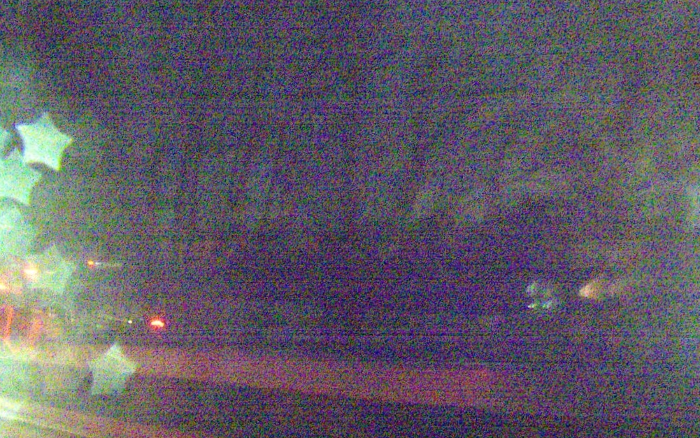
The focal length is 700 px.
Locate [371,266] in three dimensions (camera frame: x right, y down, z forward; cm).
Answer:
(49, 116, 1720)

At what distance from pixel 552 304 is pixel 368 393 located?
8296mm

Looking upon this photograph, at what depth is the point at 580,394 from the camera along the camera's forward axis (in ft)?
112

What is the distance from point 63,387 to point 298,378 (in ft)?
57.1

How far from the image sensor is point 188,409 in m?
15.8

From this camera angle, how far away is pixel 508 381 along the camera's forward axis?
38852 millimetres

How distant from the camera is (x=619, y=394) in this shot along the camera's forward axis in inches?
1366

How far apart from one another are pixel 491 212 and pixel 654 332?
16.3ft

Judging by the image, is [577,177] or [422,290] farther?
[422,290]

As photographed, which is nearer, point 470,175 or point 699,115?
point 699,115

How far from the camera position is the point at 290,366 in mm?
46212

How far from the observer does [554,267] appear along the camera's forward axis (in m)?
27.4

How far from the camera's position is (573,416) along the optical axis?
23.5 metres

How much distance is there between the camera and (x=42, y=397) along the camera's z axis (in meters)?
14.5

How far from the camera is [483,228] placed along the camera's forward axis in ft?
74.3

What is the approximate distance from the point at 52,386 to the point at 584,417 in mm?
16713

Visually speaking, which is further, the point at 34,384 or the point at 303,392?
the point at 303,392

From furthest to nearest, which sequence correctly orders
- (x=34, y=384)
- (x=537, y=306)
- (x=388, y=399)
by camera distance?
(x=537, y=306) → (x=388, y=399) → (x=34, y=384)

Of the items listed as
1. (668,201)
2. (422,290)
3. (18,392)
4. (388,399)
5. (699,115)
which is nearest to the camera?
(699,115)

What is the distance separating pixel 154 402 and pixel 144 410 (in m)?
1.80

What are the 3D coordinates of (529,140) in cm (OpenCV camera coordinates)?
(412, -173, 1751)

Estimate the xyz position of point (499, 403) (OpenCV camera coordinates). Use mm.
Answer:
(5647, 6890, 27173)

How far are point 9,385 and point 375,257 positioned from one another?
378 inches
